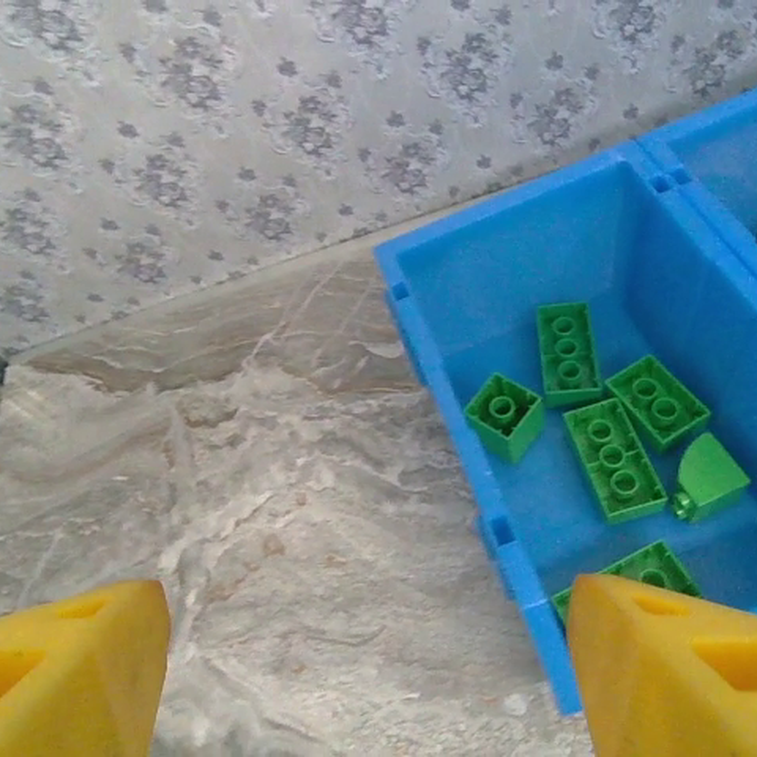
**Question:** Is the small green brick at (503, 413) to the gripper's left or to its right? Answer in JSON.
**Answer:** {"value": "right"}

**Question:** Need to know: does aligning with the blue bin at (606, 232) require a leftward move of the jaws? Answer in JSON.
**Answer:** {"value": false}

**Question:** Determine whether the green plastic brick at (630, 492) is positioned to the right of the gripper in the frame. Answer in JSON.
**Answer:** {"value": true}

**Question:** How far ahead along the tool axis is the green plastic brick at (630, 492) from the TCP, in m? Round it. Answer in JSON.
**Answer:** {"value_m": 0.20}

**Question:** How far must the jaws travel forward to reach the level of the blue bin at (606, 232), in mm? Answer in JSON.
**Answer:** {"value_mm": 299}

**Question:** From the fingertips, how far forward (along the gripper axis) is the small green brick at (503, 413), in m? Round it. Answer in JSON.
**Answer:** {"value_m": 0.25}

